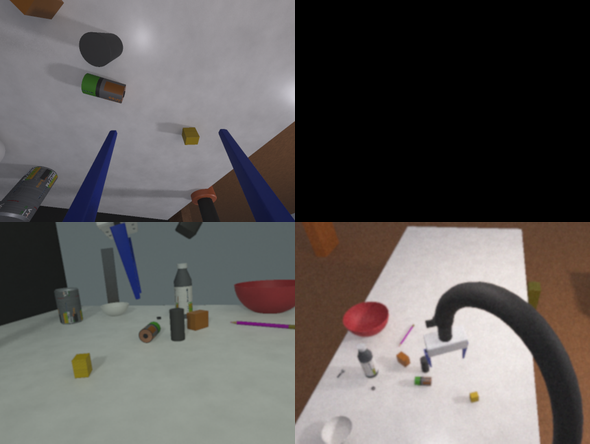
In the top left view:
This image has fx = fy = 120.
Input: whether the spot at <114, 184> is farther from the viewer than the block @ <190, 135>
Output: yes
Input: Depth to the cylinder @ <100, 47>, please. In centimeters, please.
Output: Roughly 12.7 cm.
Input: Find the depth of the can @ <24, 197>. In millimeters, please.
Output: Depth: 281 mm.
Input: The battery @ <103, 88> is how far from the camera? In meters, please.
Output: That's 0.188 m.
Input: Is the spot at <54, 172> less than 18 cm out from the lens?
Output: no
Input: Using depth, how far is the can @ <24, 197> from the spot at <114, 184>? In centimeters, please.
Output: It's about 21.2 cm.
